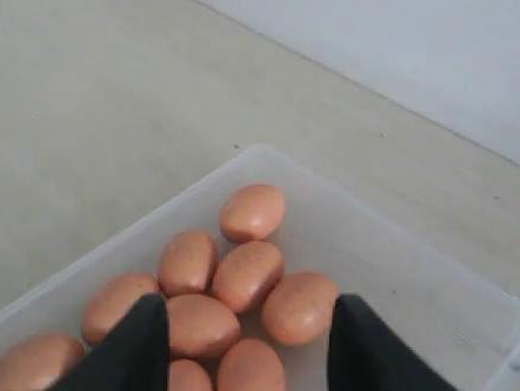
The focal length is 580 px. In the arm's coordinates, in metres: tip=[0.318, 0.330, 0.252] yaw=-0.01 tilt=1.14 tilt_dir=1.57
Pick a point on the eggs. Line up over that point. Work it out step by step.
Eggs: at (247, 271)
Where the gripper would land: below the image
Gap right in the image ≈ -0.005 m
Gap up in the image ≈ 0.172 m
Image right, in the arm's axes = (cos(yaw), sin(yaw)) = (cos(-0.01), sin(-0.01)) = (1.000, -0.010)
Image up, in the arm's axes = (-sin(yaw), cos(yaw)) = (0.010, 1.000)
Move = gap right × image right + gap up × image up = -0.005 × (1.000, -0.010) + 0.172 × (0.010, 1.000) = (-0.003, 0.172) m
Goal = tip + move = (0.318, 0.330) + (-0.003, 0.172) = (0.315, 0.502) m
Length of the move = √((-0.003)² + 0.172²) = 0.172 m
Lined up before moving (within 0.02 m)? 0.172 ≥ 0.02, so no
